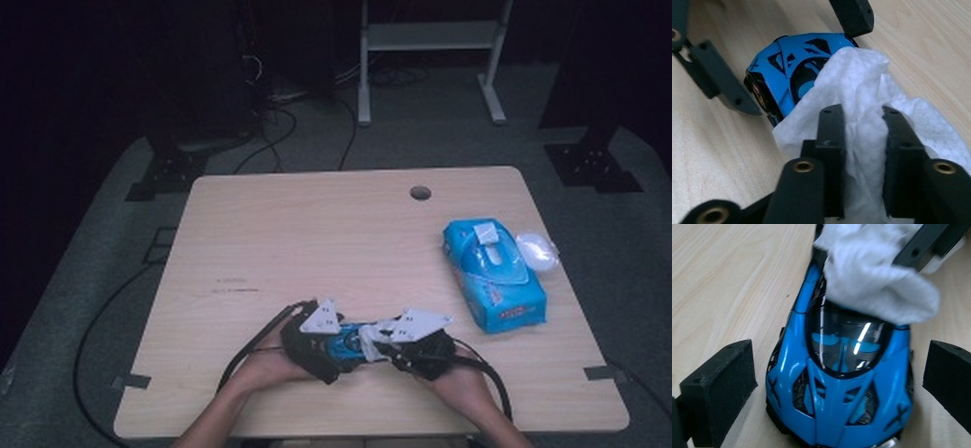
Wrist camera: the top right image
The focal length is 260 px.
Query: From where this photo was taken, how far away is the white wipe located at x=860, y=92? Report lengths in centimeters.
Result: The white wipe located at x=860, y=92 has a depth from the camera of 8.3 cm.
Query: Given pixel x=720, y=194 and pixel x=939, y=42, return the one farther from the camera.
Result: As for pixel x=720, y=194 and pixel x=939, y=42, the farther away is pixel x=939, y=42.
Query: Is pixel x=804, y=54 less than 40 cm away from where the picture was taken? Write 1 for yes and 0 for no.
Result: 1
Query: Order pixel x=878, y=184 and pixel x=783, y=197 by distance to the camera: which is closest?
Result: When pixel x=878, y=184 and pixel x=783, y=197 are compared by distance to the camera, the closer is pixel x=783, y=197.
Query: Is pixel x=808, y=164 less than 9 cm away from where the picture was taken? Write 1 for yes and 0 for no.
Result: 1
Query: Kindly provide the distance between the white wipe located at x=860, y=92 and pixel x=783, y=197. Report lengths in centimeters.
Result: The distance separating the white wipe located at x=860, y=92 and pixel x=783, y=197 is roughly 4.4 cm.
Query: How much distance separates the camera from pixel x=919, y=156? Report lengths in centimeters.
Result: Pixel x=919, y=156 has a depth from the camera of 6.7 cm.
